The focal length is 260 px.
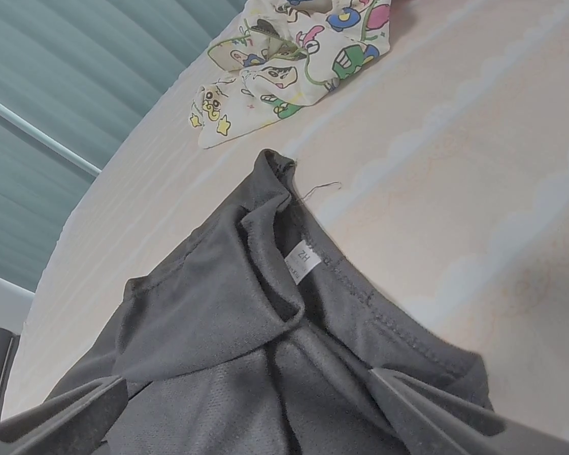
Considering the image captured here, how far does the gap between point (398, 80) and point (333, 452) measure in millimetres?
223

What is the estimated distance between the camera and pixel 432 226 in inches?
4.60

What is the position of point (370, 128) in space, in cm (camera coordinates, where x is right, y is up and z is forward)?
(5.8, 6.6, 17.0)

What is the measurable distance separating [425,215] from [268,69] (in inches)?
8.21

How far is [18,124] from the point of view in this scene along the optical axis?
3.284 feet

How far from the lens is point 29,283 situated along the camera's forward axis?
164.0 centimetres

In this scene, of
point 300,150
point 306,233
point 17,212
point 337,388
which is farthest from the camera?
point 17,212

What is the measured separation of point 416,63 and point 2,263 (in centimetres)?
274.2

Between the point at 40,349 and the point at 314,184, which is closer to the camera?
the point at 314,184

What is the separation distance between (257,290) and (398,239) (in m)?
0.071

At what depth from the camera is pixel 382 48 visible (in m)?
0.197

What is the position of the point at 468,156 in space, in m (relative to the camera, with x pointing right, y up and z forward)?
(0.094, 0.036, 0.121)

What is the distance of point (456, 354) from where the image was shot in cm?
8.4

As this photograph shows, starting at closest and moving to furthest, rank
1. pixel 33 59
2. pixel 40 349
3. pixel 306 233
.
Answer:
pixel 306 233 → pixel 40 349 → pixel 33 59

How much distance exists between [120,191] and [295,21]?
51.9 cm

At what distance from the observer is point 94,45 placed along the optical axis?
988mm

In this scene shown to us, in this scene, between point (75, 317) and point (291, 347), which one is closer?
point (291, 347)

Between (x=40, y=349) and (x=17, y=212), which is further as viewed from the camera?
(x=17, y=212)

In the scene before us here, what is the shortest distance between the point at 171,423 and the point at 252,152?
0.222 meters

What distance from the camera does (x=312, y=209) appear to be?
0.164m

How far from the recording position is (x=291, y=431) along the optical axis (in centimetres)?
8.9

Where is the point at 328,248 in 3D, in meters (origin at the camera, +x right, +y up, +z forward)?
(0.023, -0.011, 0.139)

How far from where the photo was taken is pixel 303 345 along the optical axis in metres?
0.109
